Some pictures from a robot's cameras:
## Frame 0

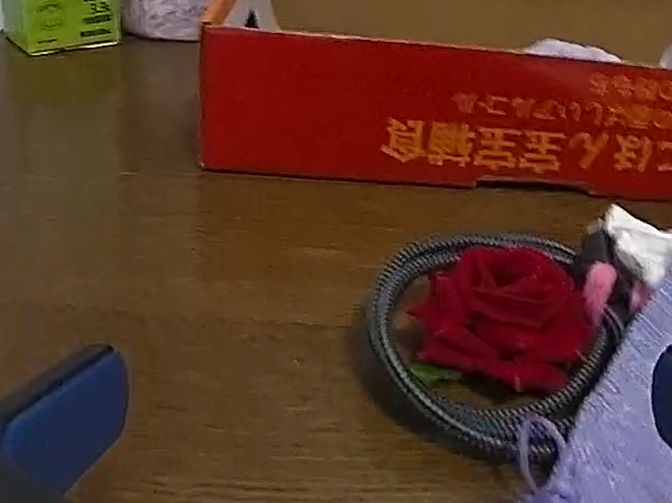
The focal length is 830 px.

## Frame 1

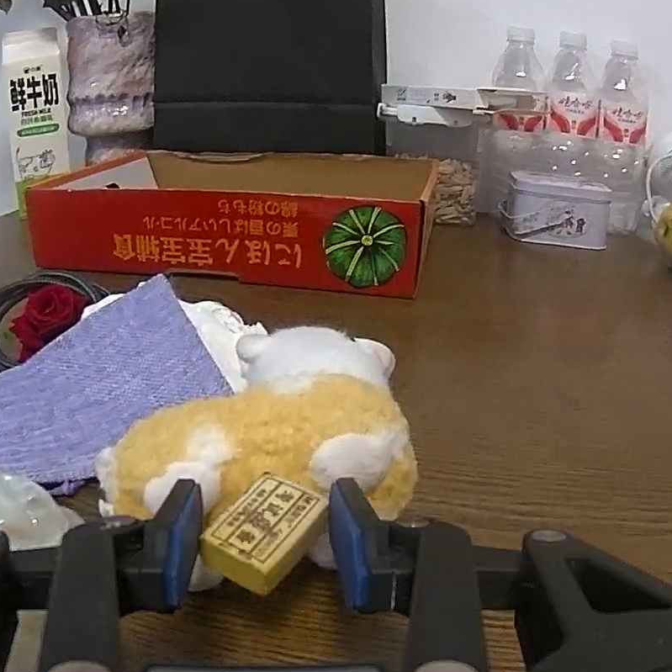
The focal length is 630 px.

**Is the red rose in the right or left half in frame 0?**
right

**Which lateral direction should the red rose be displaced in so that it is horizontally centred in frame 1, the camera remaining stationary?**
right

